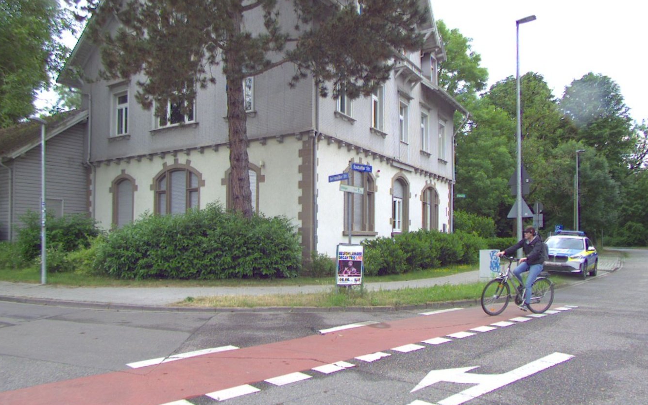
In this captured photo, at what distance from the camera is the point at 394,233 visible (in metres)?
22.3

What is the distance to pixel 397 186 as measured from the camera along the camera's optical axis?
2356cm

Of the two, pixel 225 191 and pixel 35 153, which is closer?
pixel 225 191

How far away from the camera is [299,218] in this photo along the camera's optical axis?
1651 centimetres

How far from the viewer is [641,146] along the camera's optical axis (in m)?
65.1

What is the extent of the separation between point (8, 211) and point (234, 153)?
12.4 m

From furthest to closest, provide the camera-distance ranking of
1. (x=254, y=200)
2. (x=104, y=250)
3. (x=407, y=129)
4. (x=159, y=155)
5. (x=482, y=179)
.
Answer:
1. (x=482, y=179)
2. (x=407, y=129)
3. (x=159, y=155)
4. (x=254, y=200)
5. (x=104, y=250)

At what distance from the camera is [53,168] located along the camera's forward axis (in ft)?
70.8

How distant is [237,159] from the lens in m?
14.5

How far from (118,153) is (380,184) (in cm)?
1191

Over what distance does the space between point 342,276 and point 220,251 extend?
4.03 m

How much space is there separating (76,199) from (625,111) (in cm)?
6042

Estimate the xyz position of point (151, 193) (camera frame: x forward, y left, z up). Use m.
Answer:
(20.45, 7.50, 0.42)

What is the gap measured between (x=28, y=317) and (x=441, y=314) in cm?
779

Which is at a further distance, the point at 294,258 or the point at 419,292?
the point at 294,258

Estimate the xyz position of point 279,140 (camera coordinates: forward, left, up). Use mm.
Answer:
(17043, 1579, 2088)

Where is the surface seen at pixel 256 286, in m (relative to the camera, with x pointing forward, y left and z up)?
(12.67, 1.81, -2.16)

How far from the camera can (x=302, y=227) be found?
16.4 m

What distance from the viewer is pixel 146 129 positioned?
20.5 metres

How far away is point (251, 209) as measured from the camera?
17.8 m

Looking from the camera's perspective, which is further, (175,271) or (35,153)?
(35,153)

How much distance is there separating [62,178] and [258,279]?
14.0 meters

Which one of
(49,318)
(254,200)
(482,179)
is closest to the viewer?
(49,318)
